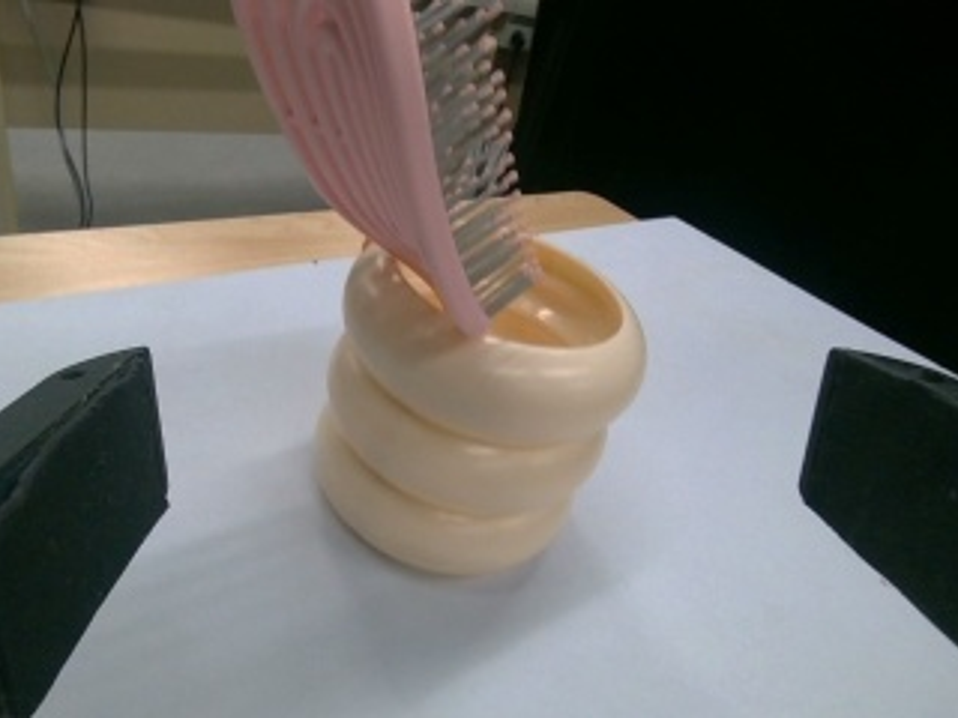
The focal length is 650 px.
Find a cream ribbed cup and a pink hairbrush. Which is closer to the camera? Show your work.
Cream ribbed cup: at (462, 420), depth: about 18.9 cm
Pink hairbrush: at (384, 85), depth: about 12.5 cm
Comparison: 12.5 < 18.9
Answer: pink hairbrush
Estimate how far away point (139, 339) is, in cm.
30.3
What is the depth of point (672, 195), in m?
1.212
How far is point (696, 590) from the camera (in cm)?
25.9
